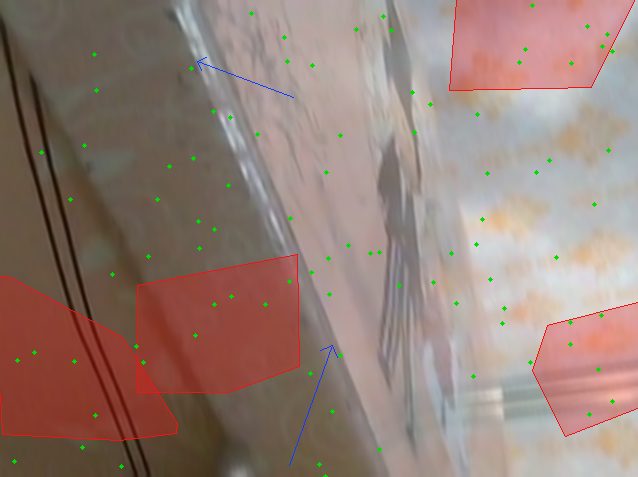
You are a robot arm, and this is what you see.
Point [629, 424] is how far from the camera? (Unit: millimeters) 850
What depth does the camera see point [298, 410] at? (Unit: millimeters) 82
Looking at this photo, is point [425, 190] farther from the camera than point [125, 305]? yes
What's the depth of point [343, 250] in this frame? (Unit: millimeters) 94
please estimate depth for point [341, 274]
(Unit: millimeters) 90
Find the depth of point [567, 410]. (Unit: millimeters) 870
